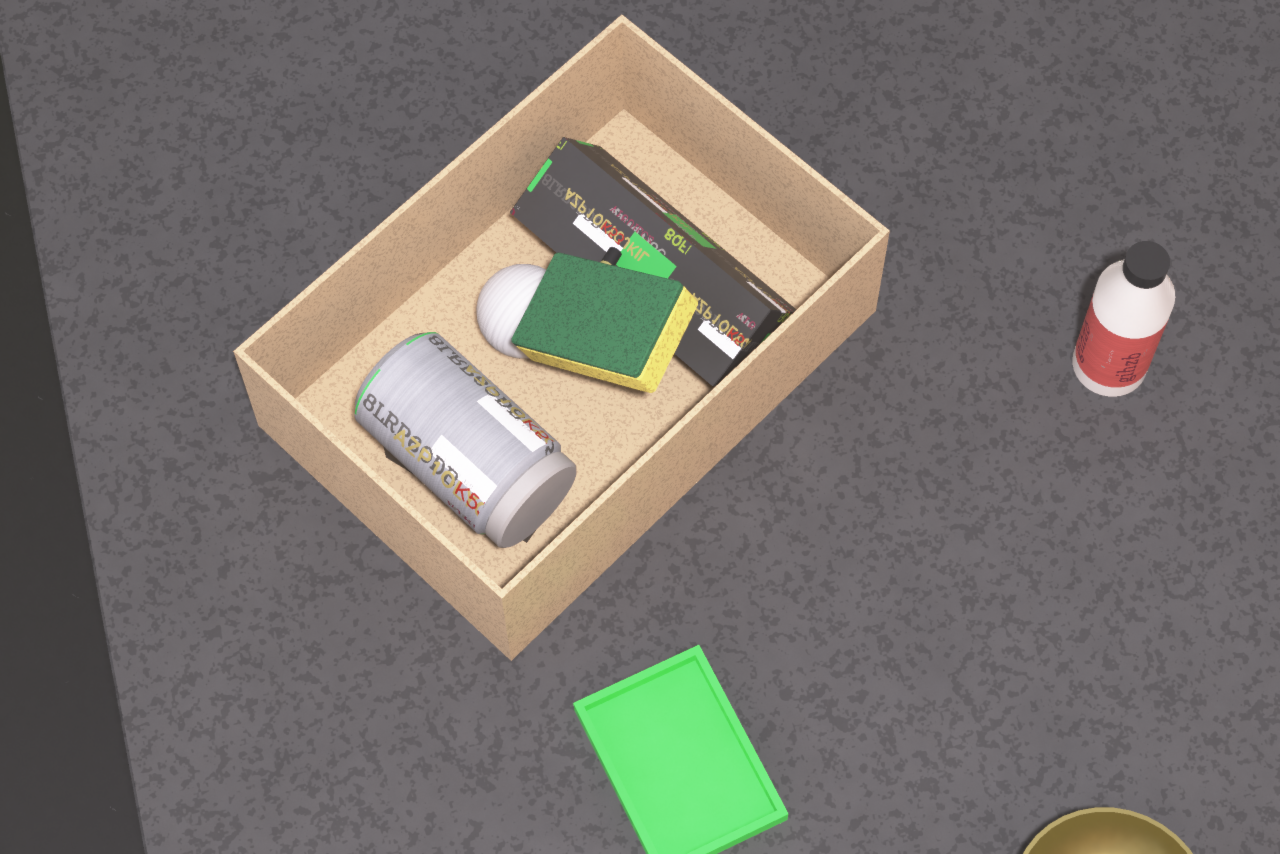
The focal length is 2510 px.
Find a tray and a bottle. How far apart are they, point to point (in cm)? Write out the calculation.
Tray: at (680, 759), depth ≈ 170.8 cm
Bottle: at (1125, 321), depth ≈ 172.6 cm
Offset across the image ≈ 42.8 cm
Depth offset = 172.6 - 170.8 = 1.8 cm
Distance = sqrt(offset across the image^2 + depth offset^2) = sqrt(42.8^2 + 1.8^2) = 42.8 cm
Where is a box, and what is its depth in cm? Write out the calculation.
Position in the image: (652, 241)
Edge pixels: (540, 169), (755, 348)
Span in pixels = sqrt((755 - 540)^2 + (348 - 169)^2) = 280 px
Real span ≈ 20.8 cm
Depth = focal length * real span / span in pixels = 2510 * 20.8 / 280 = 186.5 cm
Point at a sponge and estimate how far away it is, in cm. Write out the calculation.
Position in the image: (605, 321)
Edge pixels: (589, 375), (619, 267)
Span in pixels = sqrt((619 - 589)^2 + (375 - 267)^2) = 112 px
Real span ≈ 7.8 cm
Depth = focal length * real span / span in pixels = 2510 * 7.8 / 112 = 174.8 cm
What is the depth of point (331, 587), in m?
1.765
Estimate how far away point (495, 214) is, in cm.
187.7
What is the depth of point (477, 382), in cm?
170.0
